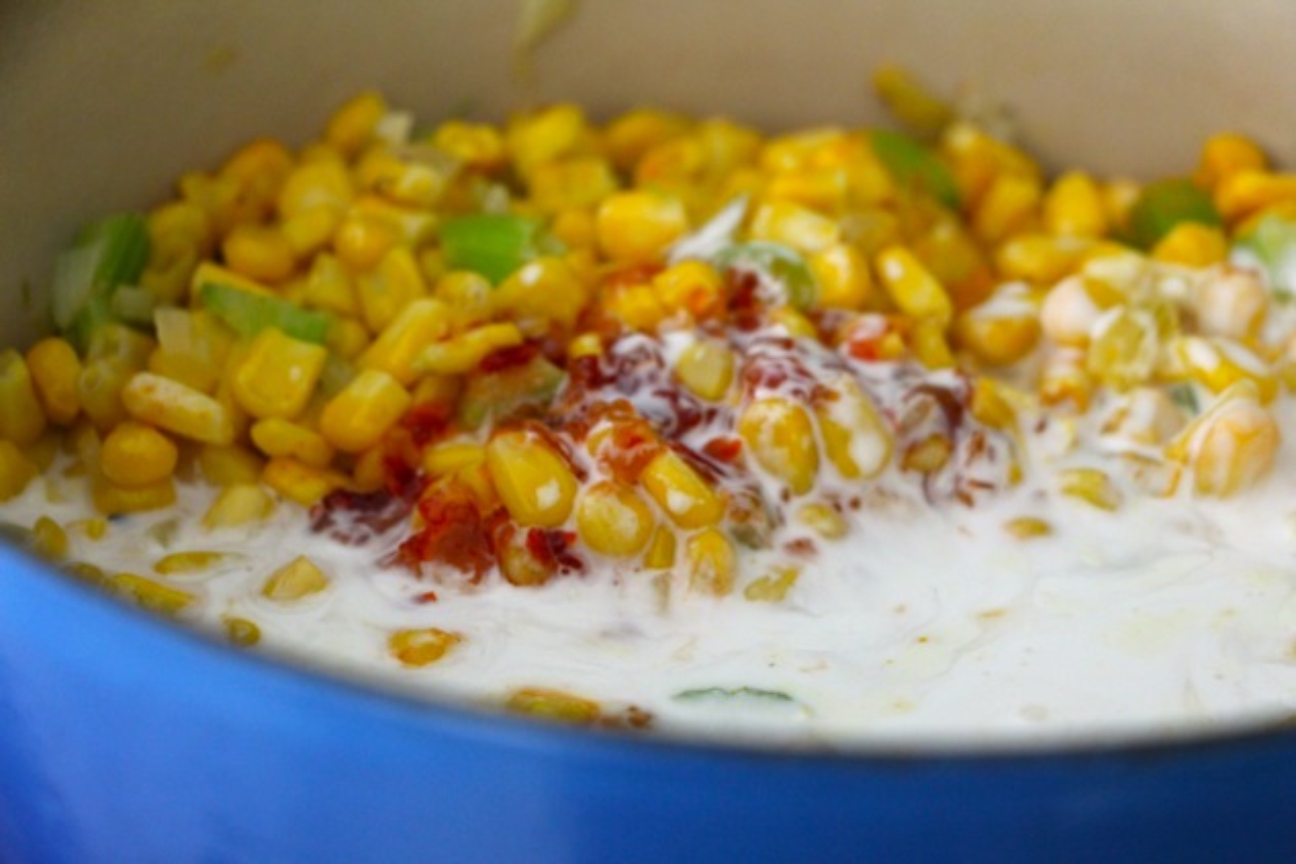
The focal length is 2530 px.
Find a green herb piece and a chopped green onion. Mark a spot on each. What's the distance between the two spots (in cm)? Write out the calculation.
Green herb piece: pixel (262, 313), depth ≈ 24.2 cm
Chopped green onion: pixel (97, 272), depth ≈ 24.0 cm
Offset in the image plane ≈ 1.6 cm
Depth offset = 24.2 - 24.0 = 0.2 cm
Total distance = √(offset in the image plane² + depth offset²) = √(1.6² + 0.2²) = 1.6 cm
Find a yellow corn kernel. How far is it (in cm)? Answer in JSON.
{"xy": [176, 409], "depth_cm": 23.0}
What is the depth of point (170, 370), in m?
0.236
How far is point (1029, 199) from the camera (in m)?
0.270
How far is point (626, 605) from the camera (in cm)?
22.0
